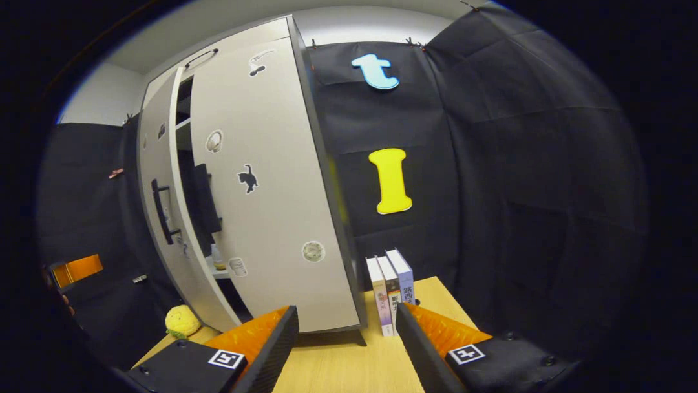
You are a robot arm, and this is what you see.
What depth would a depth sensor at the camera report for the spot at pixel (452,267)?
The depth is 37 inches.
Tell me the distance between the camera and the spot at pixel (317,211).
15 inches or so.
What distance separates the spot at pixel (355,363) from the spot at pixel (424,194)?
Around 31 inches, point to point.
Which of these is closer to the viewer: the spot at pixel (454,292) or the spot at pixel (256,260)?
The spot at pixel (256,260) sits closer.
